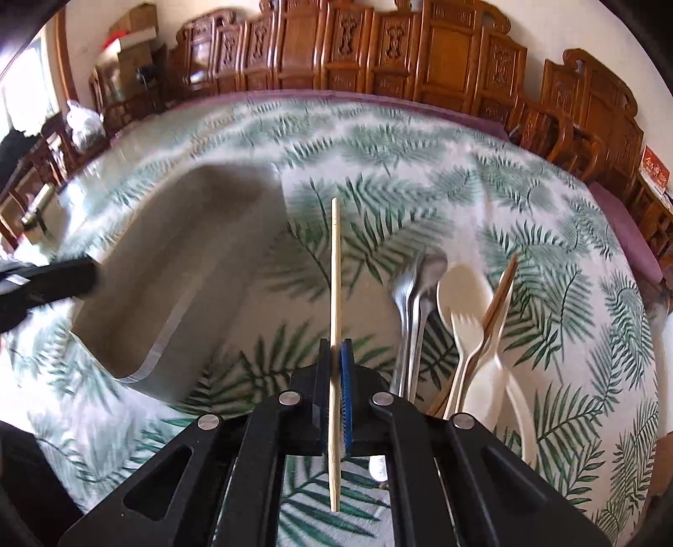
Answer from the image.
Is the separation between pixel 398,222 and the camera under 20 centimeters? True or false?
False
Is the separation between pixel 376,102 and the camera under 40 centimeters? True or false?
False
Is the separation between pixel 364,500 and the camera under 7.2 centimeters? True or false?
False
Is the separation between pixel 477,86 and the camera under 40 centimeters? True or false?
False
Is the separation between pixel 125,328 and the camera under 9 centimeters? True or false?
False
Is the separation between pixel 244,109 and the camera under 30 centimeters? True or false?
False
